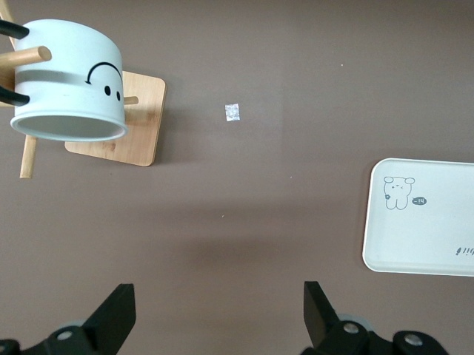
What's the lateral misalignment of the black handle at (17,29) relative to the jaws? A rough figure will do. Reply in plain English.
That's 7 in left.
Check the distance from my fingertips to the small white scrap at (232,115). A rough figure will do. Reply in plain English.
16 in.
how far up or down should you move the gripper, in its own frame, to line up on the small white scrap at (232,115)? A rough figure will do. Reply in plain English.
Go 6 in up.
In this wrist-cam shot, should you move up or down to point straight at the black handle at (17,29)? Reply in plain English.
Up, toward the black handle at (17,29).
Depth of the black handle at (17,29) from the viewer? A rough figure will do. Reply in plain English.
Estimated at 9 in.
